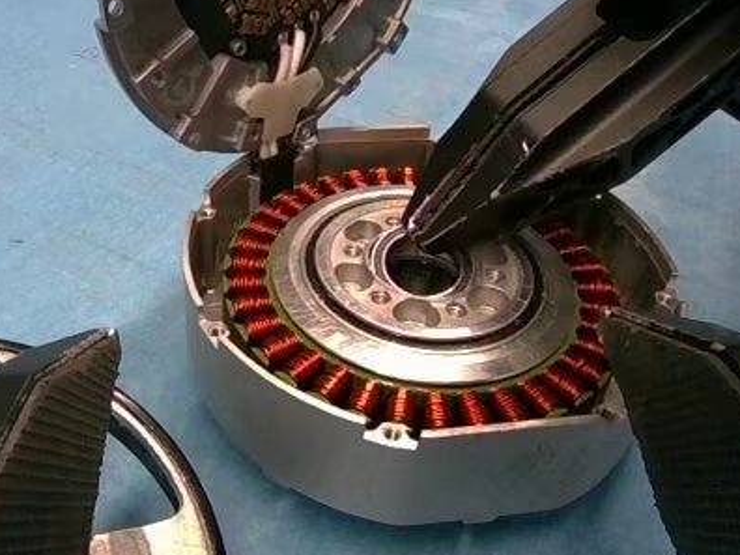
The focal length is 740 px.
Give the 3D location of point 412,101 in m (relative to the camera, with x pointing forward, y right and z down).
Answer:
(0.247, 0.014, -0.059)

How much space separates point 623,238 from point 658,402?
0.07 metres

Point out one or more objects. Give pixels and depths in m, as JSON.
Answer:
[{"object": "spoked rotor", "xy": [152, 540], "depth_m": 0.117}]

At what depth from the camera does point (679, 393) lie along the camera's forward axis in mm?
89

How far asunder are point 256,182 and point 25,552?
0.331ft

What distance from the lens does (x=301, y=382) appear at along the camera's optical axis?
0.12 metres

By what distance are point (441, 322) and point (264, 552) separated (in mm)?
52

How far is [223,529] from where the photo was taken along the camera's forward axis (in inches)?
5.33

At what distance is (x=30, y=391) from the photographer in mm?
75

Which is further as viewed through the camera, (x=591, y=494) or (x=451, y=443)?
(x=591, y=494)

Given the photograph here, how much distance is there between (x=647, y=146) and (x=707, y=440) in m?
0.07

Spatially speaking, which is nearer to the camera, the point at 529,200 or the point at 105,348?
the point at 105,348

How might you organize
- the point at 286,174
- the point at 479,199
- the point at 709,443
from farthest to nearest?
1. the point at 286,174
2. the point at 479,199
3. the point at 709,443

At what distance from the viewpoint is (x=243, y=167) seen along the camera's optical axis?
15.5cm

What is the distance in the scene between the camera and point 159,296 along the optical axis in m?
0.17

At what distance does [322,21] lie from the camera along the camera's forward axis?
0.16m

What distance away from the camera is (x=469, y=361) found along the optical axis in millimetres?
129

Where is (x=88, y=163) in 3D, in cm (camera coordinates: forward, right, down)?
(20.5, -8.1, -3.3)
